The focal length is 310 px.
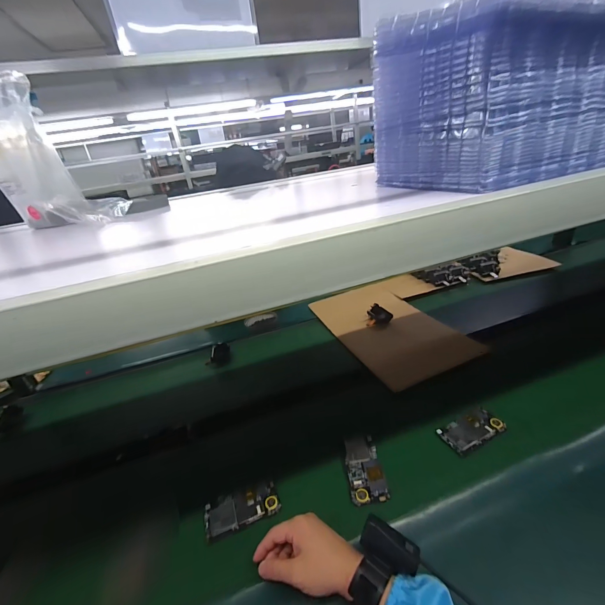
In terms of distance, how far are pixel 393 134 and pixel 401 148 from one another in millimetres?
27

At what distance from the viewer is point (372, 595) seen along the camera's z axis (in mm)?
359

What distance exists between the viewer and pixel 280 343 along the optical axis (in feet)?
3.158

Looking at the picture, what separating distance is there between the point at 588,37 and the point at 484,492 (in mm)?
584

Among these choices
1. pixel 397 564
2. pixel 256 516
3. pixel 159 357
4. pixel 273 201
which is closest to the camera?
pixel 397 564

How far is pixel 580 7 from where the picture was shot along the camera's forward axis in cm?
27.9

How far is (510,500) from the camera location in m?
0.492

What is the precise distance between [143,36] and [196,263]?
748 millimetres

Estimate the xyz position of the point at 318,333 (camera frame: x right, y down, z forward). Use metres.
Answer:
(0.050, 0.095, 0.964)

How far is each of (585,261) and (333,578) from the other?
4.760ft

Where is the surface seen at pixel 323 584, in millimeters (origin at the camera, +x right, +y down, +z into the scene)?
(26, 352, 386)

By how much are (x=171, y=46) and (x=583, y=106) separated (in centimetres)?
79.6

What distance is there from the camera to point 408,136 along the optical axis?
1.279ft

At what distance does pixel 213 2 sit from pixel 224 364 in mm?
885

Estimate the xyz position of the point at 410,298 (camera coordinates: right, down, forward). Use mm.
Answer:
(382, -13, 1097)

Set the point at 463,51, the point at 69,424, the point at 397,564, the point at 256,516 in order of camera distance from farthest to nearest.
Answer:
1. the point at 69,424
2. the point at 256,516
3. the point at 397,564
4. the point at 463,51

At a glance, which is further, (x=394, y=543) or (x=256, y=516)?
(x=256, y=516)

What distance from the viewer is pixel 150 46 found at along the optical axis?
2.262 ft

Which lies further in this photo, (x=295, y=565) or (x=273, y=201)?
(x=273, y=201)

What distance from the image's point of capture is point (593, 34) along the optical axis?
29.3 centimetres

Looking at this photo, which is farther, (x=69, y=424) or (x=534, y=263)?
(x=534, y=263)

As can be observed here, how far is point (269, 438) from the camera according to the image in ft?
2.356

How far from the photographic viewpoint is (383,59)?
403mm
